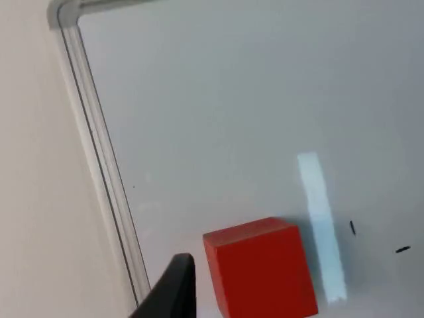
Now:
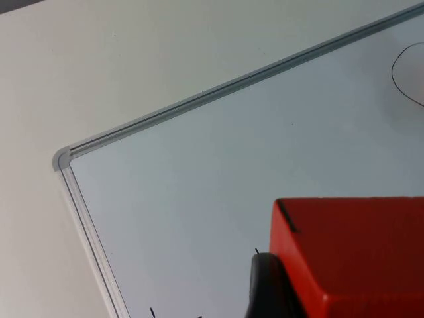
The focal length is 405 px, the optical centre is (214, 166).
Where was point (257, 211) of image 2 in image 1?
[357, 162]
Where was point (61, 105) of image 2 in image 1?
out of view
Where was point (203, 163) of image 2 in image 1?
[293, 66]
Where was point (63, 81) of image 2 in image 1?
out of view
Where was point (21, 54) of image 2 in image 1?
out of view
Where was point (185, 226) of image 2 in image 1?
[250, 162]
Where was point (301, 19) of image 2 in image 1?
out of view
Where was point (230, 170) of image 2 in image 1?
[333, 88]
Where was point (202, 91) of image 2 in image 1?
out of view
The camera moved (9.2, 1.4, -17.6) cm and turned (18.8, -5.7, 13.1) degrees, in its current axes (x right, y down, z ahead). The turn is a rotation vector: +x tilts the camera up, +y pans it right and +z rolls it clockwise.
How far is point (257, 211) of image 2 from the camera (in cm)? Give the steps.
Same point in image 1: (357, 162)
Lens distortion: small
With the camera's turn undone = (357, 162) rotated by (-18.8, 5.7, -13.1) degrees = (422, 260)
Parallax in x = 422 - 257 = 165 px
Pixels from centre = 422 - 214 = 208 px
Depth = (focal length * move right - pixels from centre * move ahead) / parallax = (405 * 9.2 - 208 * (-17.6)) / 165 = (3726 - (-3660.8)) / 165 = 7386.8 / 165 = 44.8 cm
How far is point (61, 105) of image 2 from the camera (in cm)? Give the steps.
Same point in image 1: out of view, so can't triangulate
Estimated depth ~ 50.1 cm
